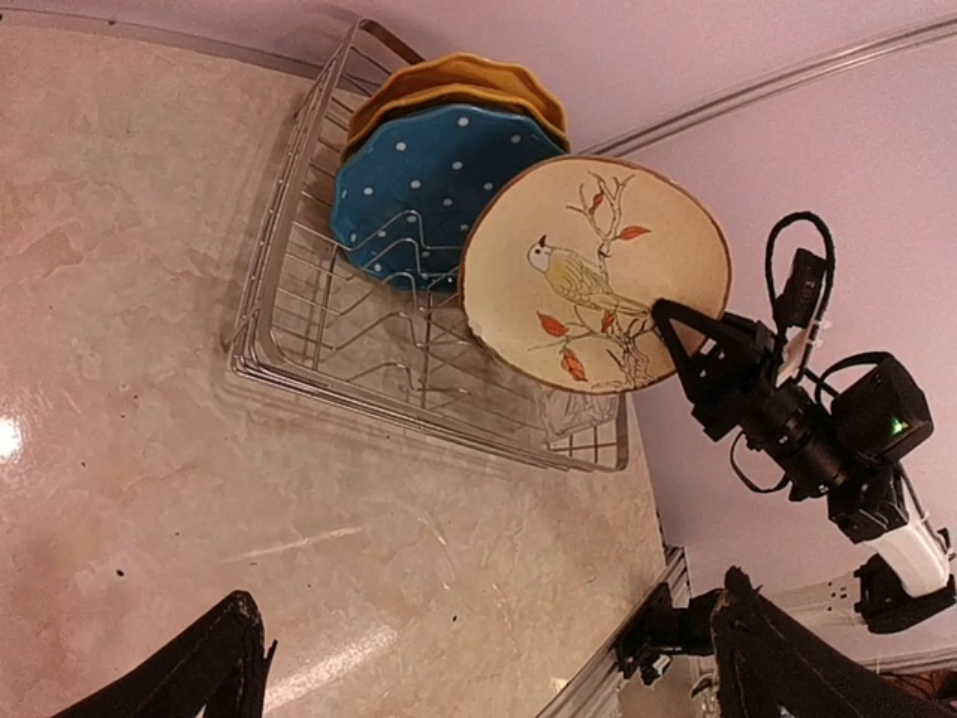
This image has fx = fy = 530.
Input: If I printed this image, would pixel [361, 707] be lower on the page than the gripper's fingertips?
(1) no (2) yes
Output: (2)
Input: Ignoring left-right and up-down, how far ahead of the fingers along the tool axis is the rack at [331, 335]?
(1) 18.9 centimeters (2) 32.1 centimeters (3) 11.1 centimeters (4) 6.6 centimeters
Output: (2)
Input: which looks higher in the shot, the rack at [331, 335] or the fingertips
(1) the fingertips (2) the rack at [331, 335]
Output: (2)
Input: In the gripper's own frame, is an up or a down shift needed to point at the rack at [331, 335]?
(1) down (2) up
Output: (1)
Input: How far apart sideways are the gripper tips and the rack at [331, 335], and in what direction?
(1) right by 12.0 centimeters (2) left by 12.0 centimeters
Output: (2)
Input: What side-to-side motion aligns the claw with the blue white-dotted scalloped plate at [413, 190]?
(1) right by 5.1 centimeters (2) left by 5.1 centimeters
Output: (2)
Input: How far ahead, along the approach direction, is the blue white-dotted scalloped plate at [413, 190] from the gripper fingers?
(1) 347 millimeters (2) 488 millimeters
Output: (1)
